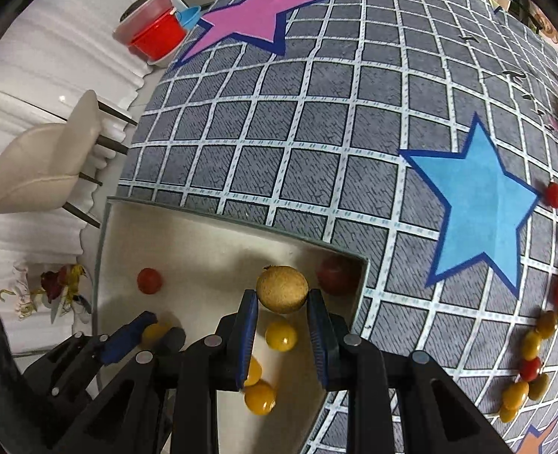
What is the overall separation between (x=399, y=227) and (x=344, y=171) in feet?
0.16

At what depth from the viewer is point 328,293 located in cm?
12.4

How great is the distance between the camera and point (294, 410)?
0.403ft

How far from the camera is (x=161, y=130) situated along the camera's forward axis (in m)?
0.20

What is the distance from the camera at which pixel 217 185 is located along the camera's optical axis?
0.544 feet

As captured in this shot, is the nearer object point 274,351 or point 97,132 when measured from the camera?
point 274,351

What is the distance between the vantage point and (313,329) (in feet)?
0.29

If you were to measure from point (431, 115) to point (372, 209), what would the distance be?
88mm

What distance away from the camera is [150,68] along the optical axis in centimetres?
109.2

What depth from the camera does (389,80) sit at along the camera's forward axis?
0.14 m

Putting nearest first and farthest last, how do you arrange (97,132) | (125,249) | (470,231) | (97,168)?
(470,231)
(125,249)
(97,132)
(97,168)

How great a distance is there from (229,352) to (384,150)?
141 mm

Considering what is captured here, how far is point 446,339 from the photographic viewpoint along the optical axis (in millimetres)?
104

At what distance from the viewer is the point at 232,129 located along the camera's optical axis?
17.0cm

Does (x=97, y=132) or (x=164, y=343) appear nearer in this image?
(x=164, y=343)

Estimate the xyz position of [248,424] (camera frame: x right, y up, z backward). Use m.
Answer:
(-0.025, -0.152, -0.130)

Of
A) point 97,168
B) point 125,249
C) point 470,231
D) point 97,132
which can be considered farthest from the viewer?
point 97,168

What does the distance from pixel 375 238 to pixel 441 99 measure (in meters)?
0.12

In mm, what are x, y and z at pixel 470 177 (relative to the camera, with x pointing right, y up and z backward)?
(128, 35, -113)

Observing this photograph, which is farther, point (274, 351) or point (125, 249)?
point (125, 249)

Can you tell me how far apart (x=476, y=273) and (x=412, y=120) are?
0.363ft

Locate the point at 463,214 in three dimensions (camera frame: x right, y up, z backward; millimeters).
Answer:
(117, 10, -112)

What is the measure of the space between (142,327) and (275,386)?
106 mm
